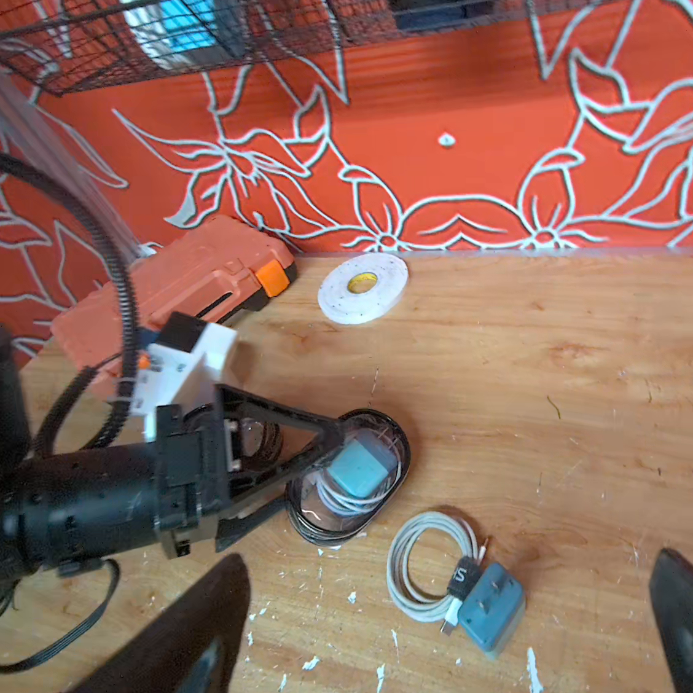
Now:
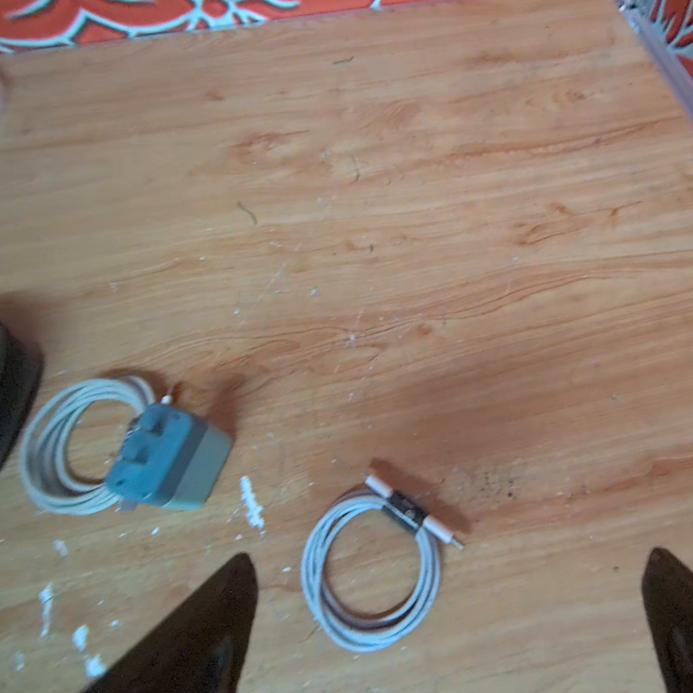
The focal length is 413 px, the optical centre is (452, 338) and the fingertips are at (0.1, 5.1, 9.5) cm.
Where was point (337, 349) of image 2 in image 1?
[621, 560]
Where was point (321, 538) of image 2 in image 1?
out of view
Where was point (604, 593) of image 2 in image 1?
out of view
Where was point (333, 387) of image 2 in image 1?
[615, 597]
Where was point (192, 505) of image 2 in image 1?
[494, 657]
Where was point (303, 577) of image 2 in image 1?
out of view
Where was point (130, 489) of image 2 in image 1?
[450, 617]
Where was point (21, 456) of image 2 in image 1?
[388, 551]
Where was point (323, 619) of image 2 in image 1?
out of view
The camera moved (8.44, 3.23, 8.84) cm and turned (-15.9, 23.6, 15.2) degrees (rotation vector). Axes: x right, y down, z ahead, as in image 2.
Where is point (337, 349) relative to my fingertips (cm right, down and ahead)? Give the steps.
Match in image 1: (621, 560)
Lens distortion: small
With the camera's turn undone = (621, 560) rotated by (15.9, -23.6, -15.2) degrees = (466, 394)
Parallax in x = 466 - 337 = 129 px
Pixels from centre = 466 - 452 = 14 px
Depth = (focal length · move right - pixels from centre · move ahead) / parallax = (413 · 8.44 - 14 · 8.84) / 129 = (3485.72 - 123.76) / 129 = 3361.96 / 129 = 26.1 cm
Right of the camera = (x - centre x) · depth / focal length = (337 - 452) · 26.1 / 413 = -7.3 cm
Down from the camera = (y - centre y) · depth / focal length = (349 - 338) · 26.1 / 413 = 0.7 cm
From the fingertips = (right, down, depth) - fingertips = (-7.3, 0.7, 26.1) - (0.1, 5.1, 9.5) = (-7.4, -4.4, 16.6) cm
Between the fingers? no
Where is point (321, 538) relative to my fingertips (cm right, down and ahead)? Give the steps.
Match in image 1: out of view, so can't triangulate
Depth ≈ 21.6 cm
Right of the camera ≈ -6.9 cm
Down from the camera ≈ 9.8 cm
From the fingertips = (right, down, depth) - fingertips = (-6.9, 9.8, 21.6) - (0.1, 5.1, 9.5) = (-7.0, 4.7, 12.1) cm
Between the fingers? no
